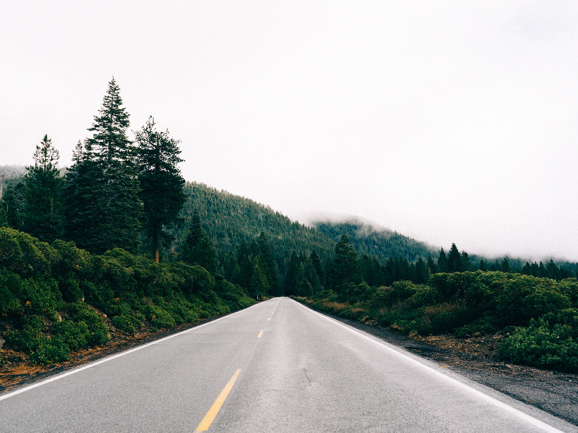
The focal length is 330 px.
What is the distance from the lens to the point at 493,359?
340 inches

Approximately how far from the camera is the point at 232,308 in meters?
33.7

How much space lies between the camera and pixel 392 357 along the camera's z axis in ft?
27.5

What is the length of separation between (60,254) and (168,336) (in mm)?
5324

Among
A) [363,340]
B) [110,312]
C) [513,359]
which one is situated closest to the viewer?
[513,359]

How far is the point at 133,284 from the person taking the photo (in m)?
17.2

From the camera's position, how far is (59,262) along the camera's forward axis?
480 inches

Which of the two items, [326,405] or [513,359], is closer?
[326,405]

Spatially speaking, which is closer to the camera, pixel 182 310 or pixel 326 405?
pixel 326 405

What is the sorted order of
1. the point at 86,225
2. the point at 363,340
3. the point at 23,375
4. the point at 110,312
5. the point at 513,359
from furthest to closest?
the point at 86,225 > the point at 110,312 > the point at 363,340 > the point at 513,359 > the point at 23,375

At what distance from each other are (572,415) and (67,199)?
120 feet

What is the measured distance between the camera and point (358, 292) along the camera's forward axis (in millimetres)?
34264

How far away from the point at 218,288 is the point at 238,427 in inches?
1478

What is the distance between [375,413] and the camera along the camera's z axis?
4.41 metres

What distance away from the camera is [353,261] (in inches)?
2147

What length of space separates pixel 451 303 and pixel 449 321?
1.46 meters

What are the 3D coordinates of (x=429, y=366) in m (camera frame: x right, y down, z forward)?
(3.06, 3.31, 7.52)

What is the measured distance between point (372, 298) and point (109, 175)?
22852mm

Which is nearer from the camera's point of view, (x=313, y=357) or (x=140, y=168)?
(x=313, y=357)

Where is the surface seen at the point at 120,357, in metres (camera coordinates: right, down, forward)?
(-4.47, 3.74, 8.36)

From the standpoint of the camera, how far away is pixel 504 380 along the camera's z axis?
21.5ft

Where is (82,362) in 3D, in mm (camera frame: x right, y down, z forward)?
(-5288, 3739, 8005)

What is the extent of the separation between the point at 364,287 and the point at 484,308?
2031 cm
